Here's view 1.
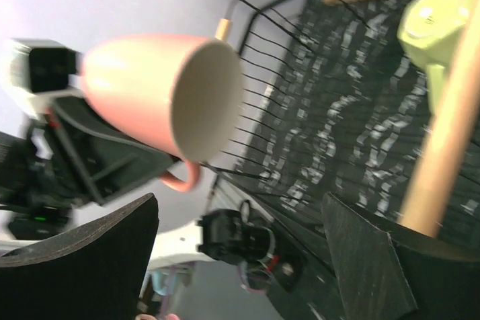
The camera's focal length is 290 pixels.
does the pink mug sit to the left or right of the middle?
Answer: left
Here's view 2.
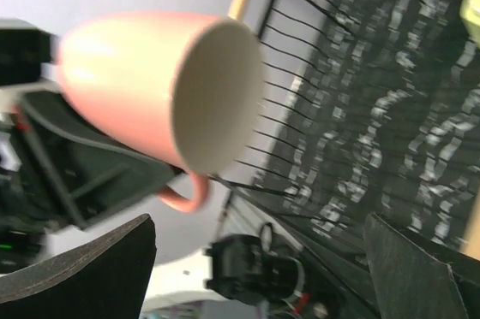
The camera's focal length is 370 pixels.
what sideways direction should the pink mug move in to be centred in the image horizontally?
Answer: right
